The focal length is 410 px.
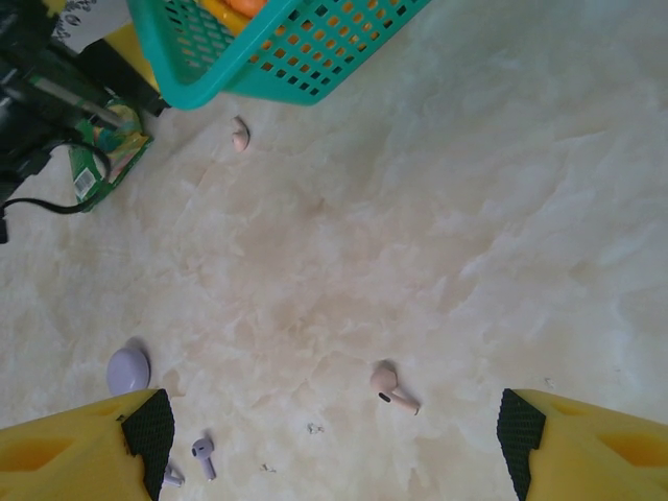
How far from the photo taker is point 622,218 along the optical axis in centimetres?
19.5

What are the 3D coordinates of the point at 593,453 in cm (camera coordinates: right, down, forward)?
(4.0, 3.0, 6.2)

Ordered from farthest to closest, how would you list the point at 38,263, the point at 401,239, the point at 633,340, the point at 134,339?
the point at 38,263 → the point at 134,339 → the point at 401,239 → the point at 633,340

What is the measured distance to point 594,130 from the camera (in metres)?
0.20

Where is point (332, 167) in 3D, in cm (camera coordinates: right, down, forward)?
(-0.1, -6.2, 29.3)

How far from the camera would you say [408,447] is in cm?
24.0

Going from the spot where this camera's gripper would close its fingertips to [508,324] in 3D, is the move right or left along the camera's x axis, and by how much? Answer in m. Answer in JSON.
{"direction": "right", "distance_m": 0.092}

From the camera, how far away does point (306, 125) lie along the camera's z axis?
1.020 feet

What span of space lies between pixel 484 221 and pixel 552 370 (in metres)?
0.08

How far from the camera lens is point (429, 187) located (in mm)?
251

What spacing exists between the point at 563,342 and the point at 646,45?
15.0 centimetres

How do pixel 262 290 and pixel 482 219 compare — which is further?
pixel 262 290

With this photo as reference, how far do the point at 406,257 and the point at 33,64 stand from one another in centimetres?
21.9

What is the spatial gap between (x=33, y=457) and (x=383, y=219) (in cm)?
22.1

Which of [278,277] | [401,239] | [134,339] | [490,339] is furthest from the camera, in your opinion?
[134,339]

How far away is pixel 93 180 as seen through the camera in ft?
1.45

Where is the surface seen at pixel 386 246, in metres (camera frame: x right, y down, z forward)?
(0.033, -0.005, 0.263)

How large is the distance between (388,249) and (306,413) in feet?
0.42

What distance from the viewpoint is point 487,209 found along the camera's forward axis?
0.23 m

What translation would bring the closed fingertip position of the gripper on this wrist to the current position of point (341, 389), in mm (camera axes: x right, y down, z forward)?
(4, 53, 176)

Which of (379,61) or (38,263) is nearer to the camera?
(379,61)

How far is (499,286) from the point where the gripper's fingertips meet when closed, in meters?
0.16

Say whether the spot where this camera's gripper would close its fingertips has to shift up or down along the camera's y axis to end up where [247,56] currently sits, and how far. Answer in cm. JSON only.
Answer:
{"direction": "up", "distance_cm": 13.2}

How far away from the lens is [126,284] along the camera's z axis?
1.387 ft

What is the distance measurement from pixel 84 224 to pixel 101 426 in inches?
19.41

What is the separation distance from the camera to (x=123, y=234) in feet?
1.43
